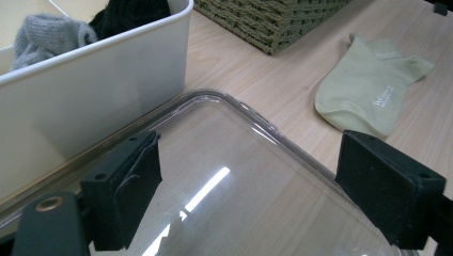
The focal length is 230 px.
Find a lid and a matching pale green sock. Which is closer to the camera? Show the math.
Lid: at (249, 200), depth ≈ 15.3 cm
Matching pale green sock: at (359, 100), depth ≈ 22.9 cm
Compare the depths: 15.3 < 22.9
Answer: lid
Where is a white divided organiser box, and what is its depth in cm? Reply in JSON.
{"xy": [73, 97], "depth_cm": 12.0}
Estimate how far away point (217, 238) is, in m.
0.137
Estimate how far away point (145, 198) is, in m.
0.084
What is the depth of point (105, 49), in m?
0.115
